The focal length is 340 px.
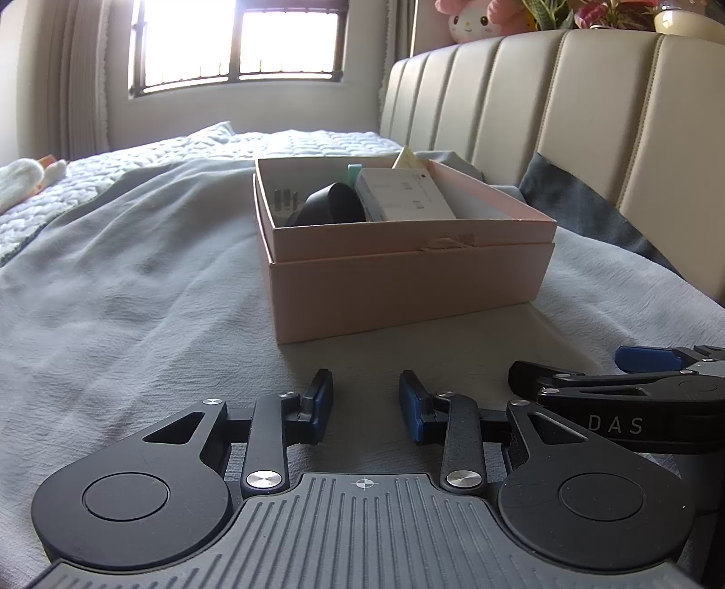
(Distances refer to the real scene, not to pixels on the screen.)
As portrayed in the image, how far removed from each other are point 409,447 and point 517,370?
7.2cm

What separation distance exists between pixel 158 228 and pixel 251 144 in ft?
2.316

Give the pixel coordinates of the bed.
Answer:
(136, 281)

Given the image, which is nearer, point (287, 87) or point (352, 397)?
point (352, 397)

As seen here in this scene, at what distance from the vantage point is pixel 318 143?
903mm

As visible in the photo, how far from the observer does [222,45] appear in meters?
1.589

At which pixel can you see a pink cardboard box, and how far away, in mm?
(408, 290), 195 mm

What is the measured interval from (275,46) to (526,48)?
1.935 metres

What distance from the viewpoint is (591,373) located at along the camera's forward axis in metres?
0.180

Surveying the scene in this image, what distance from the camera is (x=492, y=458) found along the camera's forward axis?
125 mm

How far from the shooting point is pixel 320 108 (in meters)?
1.922

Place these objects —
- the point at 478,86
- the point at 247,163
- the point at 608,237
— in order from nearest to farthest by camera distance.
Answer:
the point at 608,237 → the point at 247,163 → the point at 478,86

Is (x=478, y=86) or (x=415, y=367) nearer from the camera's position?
(x=415, y=367)

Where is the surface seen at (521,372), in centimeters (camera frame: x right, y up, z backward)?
(8.1, -3.8, -15.7)

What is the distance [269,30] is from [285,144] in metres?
1.535

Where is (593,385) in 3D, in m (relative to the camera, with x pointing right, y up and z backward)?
(0.092, -0.035, -0.109)

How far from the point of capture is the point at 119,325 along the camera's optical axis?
0.183 metres

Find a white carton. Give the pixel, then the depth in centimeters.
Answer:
(403, 200), 26.8 centimeters

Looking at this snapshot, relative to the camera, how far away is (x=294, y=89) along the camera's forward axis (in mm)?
1822

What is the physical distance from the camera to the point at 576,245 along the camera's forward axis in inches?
12.57

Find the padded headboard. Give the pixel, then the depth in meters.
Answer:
(567, 113), 0.371 meters
